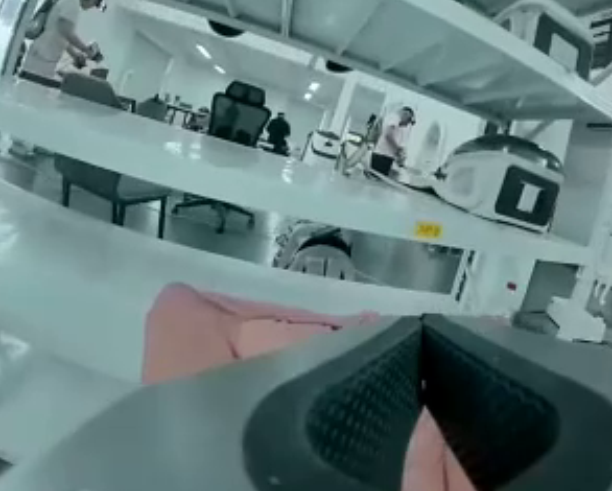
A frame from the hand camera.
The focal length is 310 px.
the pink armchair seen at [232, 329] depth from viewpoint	49.3 centimeters
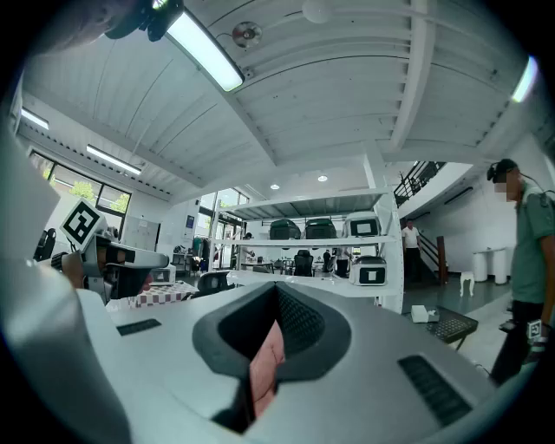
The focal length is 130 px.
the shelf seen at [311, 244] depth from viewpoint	108.0 centimeters
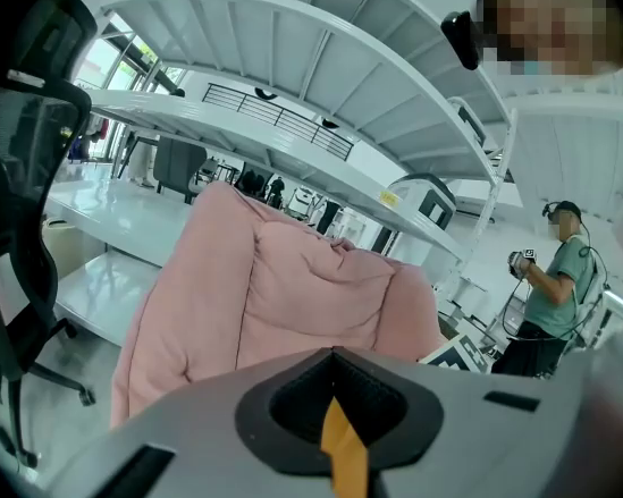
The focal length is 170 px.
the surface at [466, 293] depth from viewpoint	290.2 centimeters
